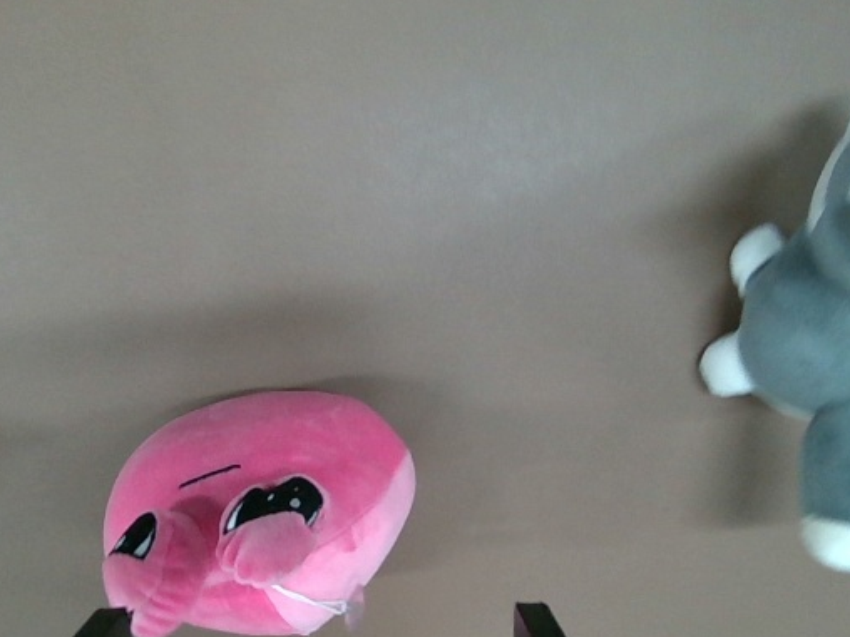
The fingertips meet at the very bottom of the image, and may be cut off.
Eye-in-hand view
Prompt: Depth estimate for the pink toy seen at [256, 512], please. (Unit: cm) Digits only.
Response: 28.7

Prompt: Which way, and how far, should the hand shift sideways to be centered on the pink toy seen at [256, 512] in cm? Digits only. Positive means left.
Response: +3.7

